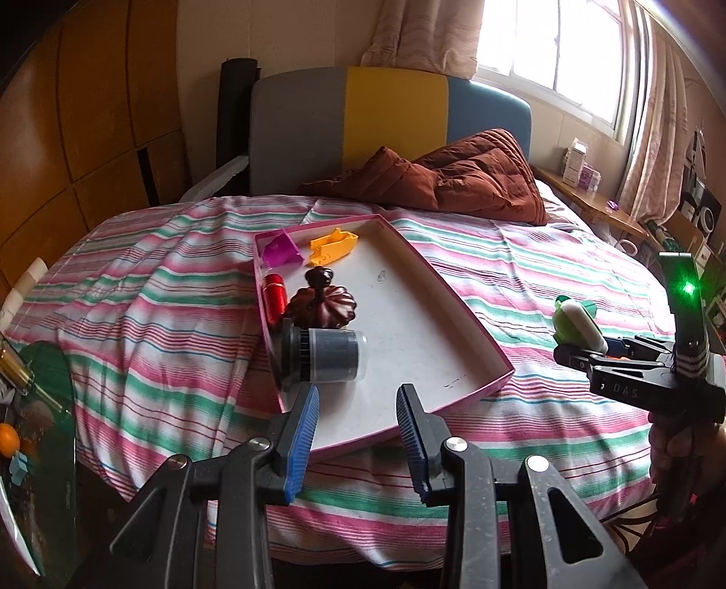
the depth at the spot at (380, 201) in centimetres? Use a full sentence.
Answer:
The depth of the spot at (380, 201) is 48.7 cm.
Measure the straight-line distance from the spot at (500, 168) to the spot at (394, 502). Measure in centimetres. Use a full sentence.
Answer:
The distance from the spot at (500, 168) to the spot at (394, 502) is 69.0 cm.
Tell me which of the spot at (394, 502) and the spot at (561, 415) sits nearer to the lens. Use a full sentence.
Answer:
Looking at the spot at (394, 502) and the spot at (561, 415), the camera sits closer to the spot at (394, 502).
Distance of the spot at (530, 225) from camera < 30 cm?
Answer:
No
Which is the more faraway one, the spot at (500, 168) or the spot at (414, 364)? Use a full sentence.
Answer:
Comparing how far the spot at (500, 168) and the spot at (414, 364) are from the camera, the farther is the spot at (500, 168).
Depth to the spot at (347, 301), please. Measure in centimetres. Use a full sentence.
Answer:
The photo places the spot at (347, 301) at a depth of 25.5 cm.
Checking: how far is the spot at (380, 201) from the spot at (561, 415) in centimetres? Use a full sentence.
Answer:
The actual distance between the spot at (380, 201) and the spot at (561, 415) is close to 44.6 cm.
